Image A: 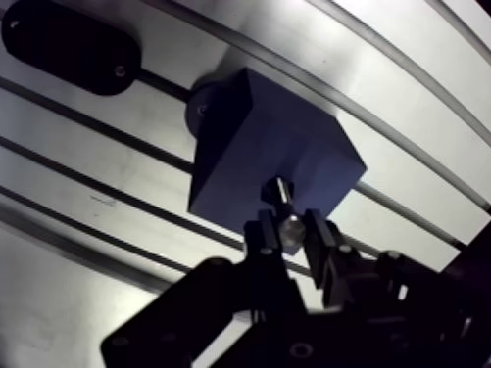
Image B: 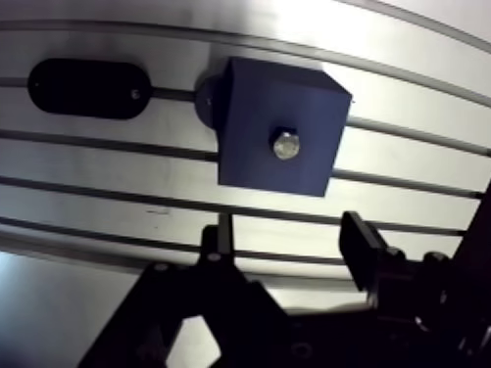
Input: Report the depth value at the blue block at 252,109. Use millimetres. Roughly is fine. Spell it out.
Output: two hundred twenty-three millimetres
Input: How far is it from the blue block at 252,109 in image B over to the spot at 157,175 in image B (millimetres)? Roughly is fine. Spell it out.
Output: one hundred thirty millimetres
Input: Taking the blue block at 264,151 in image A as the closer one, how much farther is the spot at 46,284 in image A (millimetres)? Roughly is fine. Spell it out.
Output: one hundred thirty-four millimetres
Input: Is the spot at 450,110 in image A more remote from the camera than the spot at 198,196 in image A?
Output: yes
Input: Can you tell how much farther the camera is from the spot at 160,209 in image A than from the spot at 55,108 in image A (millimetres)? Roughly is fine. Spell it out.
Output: fifty-six millimetres
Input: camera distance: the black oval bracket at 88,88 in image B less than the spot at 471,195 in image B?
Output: yes
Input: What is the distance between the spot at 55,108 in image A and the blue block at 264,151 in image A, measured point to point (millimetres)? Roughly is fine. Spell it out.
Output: one hundred sixty-two millimetres
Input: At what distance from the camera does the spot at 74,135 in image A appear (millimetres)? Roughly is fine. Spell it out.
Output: two hundred fifty-five millimetres
